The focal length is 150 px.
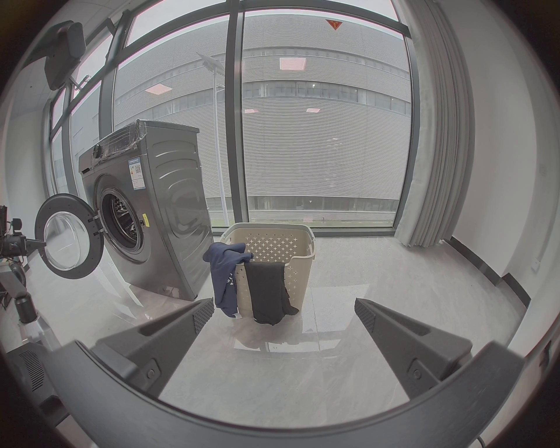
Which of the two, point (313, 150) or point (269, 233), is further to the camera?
point (313, 150)

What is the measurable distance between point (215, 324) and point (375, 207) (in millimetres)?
1489

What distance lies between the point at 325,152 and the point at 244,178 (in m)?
0.664

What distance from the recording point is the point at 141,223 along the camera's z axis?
1.548 feet

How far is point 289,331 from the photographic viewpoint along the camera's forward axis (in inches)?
22.08

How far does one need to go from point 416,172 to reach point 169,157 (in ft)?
5.064

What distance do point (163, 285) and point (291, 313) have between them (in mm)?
647

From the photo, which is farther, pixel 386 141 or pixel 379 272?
pixel 386 141

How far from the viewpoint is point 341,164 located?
1.110m

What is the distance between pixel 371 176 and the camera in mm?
1140

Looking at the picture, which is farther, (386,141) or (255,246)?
(386,141)

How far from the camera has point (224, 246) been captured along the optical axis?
20.09 inches

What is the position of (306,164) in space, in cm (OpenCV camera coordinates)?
(20.4, -45.6, 111.6)

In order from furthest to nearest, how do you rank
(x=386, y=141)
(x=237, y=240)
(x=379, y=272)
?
(x=386, y=141) > (x=379, y=272) > (x=237, y=240)

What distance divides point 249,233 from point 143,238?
1.609 feet

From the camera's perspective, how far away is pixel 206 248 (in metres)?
0.835

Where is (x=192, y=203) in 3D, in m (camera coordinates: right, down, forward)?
(-0.435, -0.098, 0.684)

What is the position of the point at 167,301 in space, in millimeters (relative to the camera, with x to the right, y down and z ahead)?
(-613, 425, 648)

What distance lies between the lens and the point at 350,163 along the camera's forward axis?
3.613 ft

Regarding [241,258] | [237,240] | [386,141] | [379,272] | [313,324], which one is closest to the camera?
[241,258]

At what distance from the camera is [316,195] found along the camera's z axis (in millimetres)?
1225

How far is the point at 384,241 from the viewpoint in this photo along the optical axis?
118.4 centimetres

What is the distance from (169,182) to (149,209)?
5.48 inches
